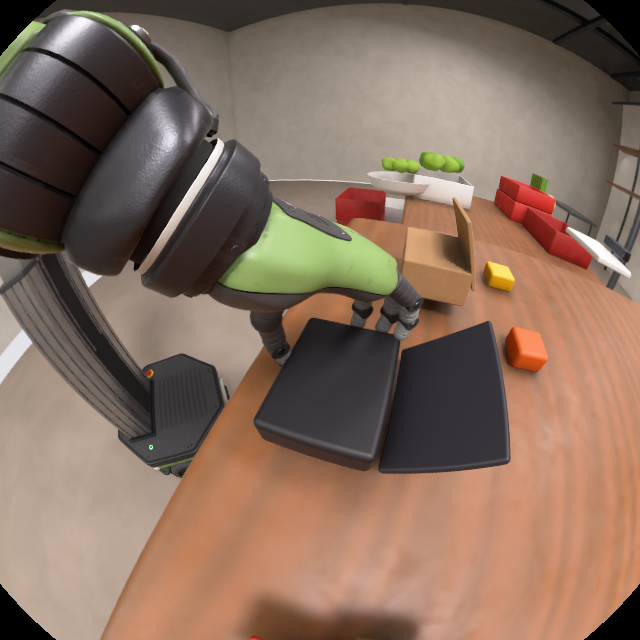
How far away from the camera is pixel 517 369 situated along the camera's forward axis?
23.6 centimetres

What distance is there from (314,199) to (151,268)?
406.4 cm

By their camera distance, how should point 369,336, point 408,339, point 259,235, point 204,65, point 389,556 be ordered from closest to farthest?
1. point 259,235
2. point 389,556
3. point 369,336
4. point 408,339
5. point 204,65

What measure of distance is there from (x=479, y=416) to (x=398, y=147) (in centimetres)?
543.7

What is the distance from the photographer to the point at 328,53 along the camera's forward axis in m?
2.942

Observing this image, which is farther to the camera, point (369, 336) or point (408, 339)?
point (408, 339)

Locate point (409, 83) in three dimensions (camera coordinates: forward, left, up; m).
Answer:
(3.000, -1.695, 4.480)

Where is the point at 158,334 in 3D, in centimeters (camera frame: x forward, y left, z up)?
(147.6, 111.4, -10.0)

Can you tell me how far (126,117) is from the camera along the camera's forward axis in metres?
0.039

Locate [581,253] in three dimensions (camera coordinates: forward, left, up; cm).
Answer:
(88.9, -160.9, 40.9)

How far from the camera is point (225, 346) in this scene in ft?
4.561

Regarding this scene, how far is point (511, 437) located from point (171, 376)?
1120 millimetres

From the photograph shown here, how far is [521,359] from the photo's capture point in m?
0.224

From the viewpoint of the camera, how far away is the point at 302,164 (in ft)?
16.032

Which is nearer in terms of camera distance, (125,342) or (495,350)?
(495,350)

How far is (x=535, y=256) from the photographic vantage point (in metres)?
0.974

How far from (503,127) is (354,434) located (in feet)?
19.088

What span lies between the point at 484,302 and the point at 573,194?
6.364 metres

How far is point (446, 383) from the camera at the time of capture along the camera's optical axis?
16.4 centimetres

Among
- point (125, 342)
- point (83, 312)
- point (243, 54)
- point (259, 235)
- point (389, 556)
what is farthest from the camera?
point (243, 54)

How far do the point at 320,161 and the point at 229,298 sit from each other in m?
5.791

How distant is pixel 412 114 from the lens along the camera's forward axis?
135.34 inches

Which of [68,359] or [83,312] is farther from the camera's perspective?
[83,312]
